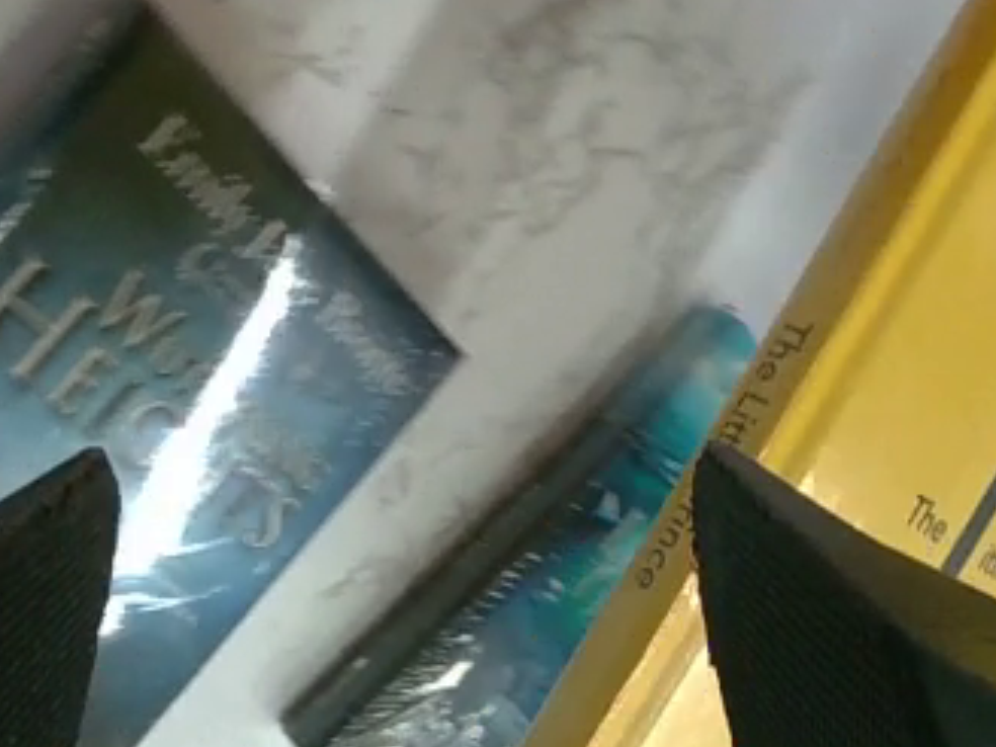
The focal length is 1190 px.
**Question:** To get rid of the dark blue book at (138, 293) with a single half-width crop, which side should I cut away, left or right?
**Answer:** left

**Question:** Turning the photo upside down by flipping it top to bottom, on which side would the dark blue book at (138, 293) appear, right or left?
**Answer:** left

